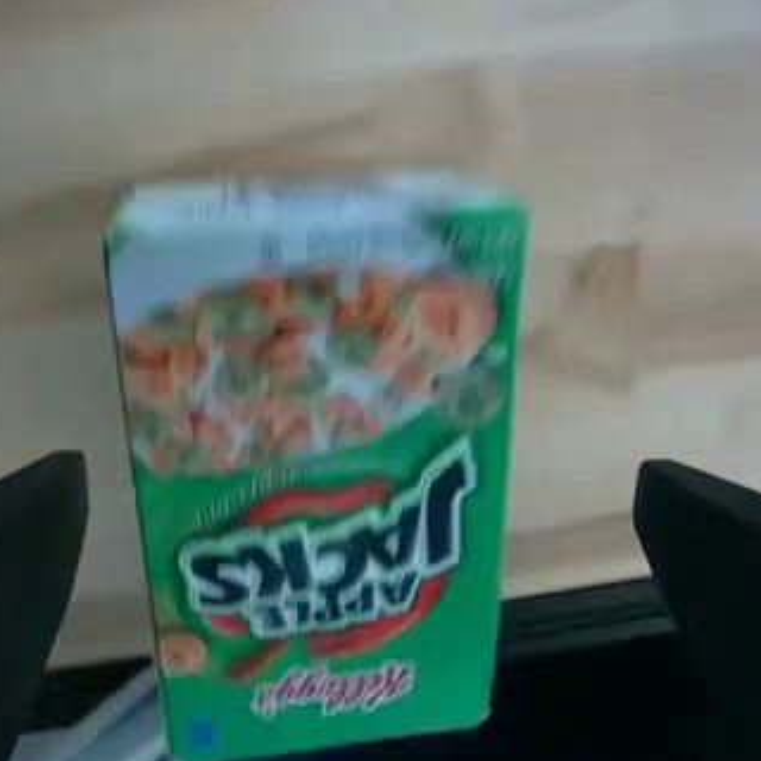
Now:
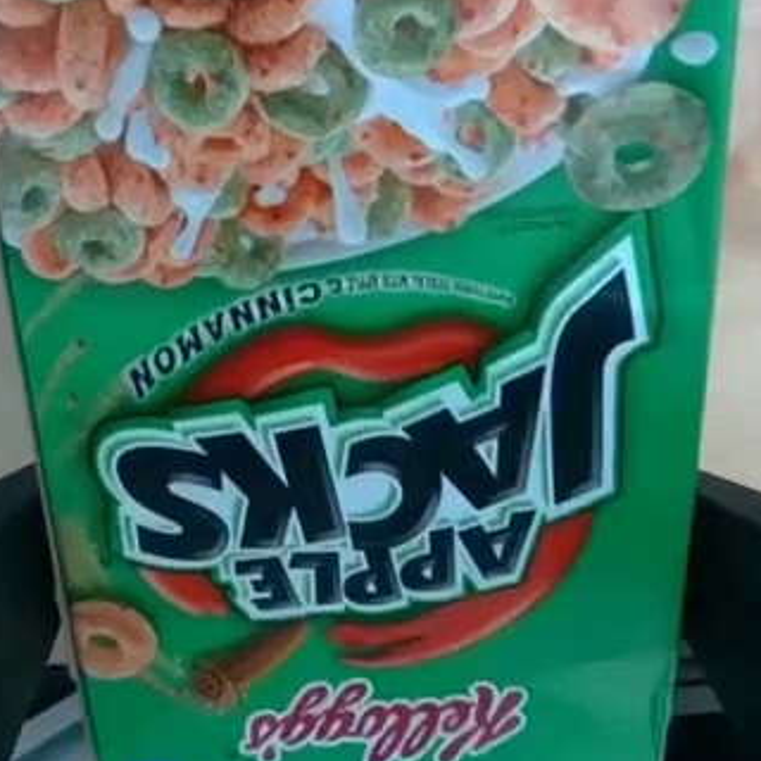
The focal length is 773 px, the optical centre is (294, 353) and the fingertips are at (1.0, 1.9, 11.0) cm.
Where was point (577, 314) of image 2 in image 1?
[439, 475]
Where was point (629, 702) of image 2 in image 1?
[470, 668]
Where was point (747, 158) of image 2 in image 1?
[550, 328]
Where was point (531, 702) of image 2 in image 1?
[416, 671]
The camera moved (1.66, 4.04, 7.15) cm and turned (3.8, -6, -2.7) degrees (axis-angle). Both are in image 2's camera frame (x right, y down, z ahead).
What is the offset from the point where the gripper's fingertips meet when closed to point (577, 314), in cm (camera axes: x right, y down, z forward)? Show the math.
Match in image 1: (439, 475)
Lens distortion: small
Corrected for the turn = (439, 475) rotated by (-3.8, 6, 2.7) degrees = (520, 541)
Shift in y = 541 - 314 = 227 px
Pixels from centre = 541 - 353 = 188 px
Depth = (focal length · move down - pixels from centre · move ahead) / shift = (773 · 4.04 - 188 · 7.15) / 227 = (3122.92 - 1344.2) / 227 = 1778.72 / 227 = 7.8 cm
Right of the camera = (x - centre x) · depth / focal length = (577 - 294) · 7.8 / 773 = 2.9 cm
Down from the camera = (y - centre y) · depth / focal length = (314 - 353) · 7.8 / 773 = -0.4 cm
From the fingertips = (right, down, depth) - fingertips = (2.9, -0.4, 7.8) - (1.0, 1.9, 11.0) = (1.9, -2.3, -3.2) cm
Is that point where the fingertips would close? no
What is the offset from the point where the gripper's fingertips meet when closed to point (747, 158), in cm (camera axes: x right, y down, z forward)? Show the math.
Match in image 1: (550, 328)
Lens distortion: small
Corrected for the turn = (550, 328) rotated by (-3.8, 6, 2.7) degrees = (643, 394)
Shift in y = 394 - 158 = 236 px
Pixels from centre = 394 - 353 = 41 px
Depth = (focal length · move down - pixels from centre · move ahead) / shift = (773 · 4.04 - 41 · 7.15) / 236 = (3122.92 - 293.15) / 236 = 2829.77 / 236 = 12.0 cm
Right of the camera = (x - centre x) · depth / focal length = (747 - 294) · 12.0 / 773 = 7.0 cm
Down from the camera = (y - centre y) · depth / focal length = (158 - 353) · 12.0 / 773 = -3.0 cm
From the fingertips = (right, down, depth) - fingertips = (7.0, -3.0, 12.0) - (1.0, 1.9, 11.0) = (6.0, -4.9, 1.0) cm
Is that point where the fingertips would close? no
